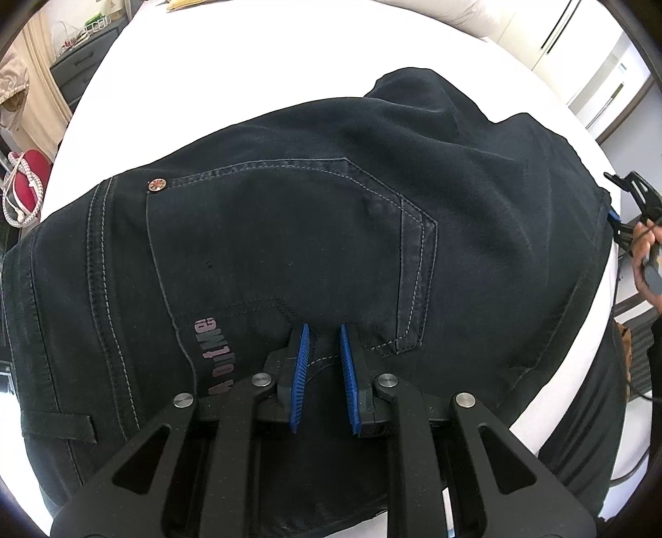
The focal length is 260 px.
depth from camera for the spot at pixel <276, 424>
Roughly 6.9 cm from the viewpoint.
